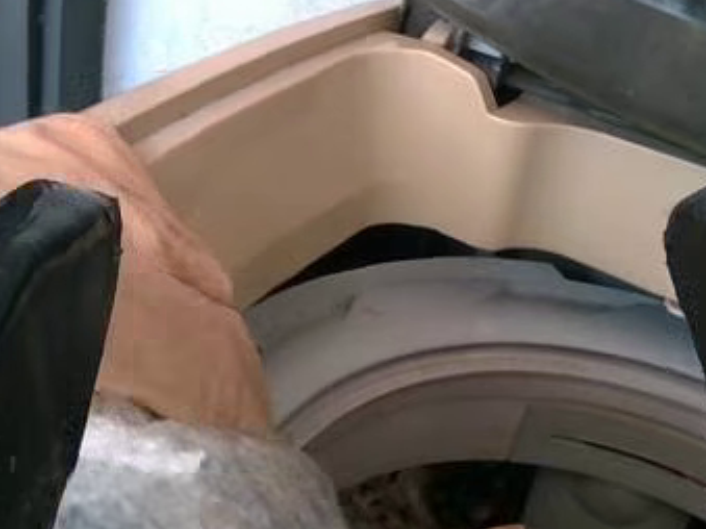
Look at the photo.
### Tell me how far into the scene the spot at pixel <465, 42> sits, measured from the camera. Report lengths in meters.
It's roughly 0.402 m from the lens.

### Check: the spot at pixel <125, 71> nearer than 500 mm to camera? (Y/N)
N

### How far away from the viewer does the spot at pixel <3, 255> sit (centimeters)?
7.5 cm from the camera.

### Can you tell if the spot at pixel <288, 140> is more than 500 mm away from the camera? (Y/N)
N

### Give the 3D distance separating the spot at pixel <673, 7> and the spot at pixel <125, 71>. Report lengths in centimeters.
roughly 54.3 cm

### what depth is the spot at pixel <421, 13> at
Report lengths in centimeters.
Close to 40.5 cm.

